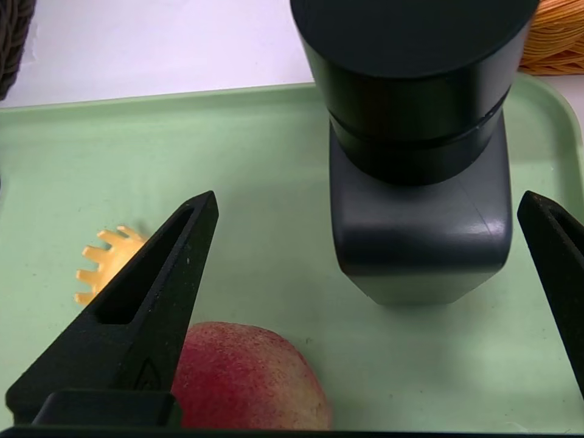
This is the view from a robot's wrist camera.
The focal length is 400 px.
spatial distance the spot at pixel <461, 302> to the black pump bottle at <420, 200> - 114mm
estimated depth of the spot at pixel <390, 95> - 51mm
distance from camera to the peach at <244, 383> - 117mm
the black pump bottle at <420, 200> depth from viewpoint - 74mm
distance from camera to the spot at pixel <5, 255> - 235mm
